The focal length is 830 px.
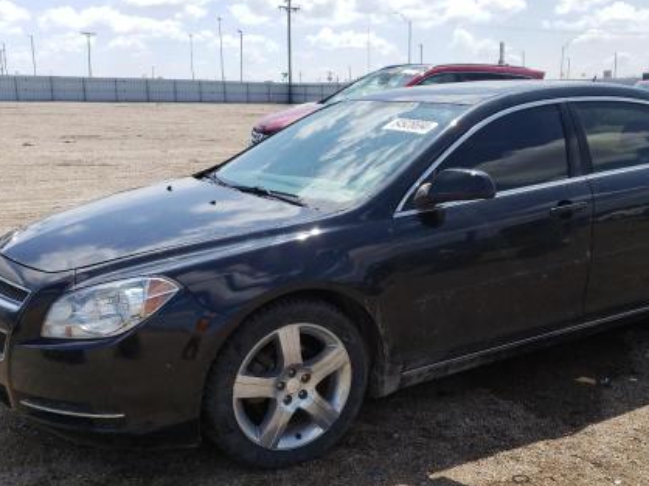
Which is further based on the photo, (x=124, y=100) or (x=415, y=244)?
(x=124, y=100)

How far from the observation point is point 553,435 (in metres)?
3.95

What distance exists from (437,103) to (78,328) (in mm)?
2224

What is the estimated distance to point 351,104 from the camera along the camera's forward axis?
16.5ft

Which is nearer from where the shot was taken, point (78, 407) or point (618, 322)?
point (78, 407)

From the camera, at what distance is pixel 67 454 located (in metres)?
3.81

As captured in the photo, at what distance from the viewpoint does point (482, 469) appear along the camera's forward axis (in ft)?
11.9

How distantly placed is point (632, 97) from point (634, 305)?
125 cm

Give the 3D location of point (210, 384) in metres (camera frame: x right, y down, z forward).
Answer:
(-0.47, 0.58, 3.42)

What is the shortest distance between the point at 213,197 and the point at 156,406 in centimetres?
129

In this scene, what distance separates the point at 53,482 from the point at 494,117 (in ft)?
8.90

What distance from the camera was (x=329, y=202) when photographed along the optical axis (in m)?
3.91

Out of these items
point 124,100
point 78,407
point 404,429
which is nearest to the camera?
point 78,407

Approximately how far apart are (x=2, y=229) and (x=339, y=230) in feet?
20.8

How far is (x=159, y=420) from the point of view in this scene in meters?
3.35

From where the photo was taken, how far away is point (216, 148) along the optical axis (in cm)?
1928

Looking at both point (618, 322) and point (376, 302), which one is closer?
point (376, 302)

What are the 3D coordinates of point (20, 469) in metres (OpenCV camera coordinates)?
(-1.33, 0.99, 3.68)

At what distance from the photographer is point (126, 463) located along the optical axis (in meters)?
3.72

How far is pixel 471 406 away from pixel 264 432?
127cm

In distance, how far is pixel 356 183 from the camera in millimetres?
4021

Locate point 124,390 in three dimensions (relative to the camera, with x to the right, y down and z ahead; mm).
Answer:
(-781, 581, 3286)

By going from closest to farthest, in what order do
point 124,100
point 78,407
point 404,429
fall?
point 78,407
point 404,429
point 124,100
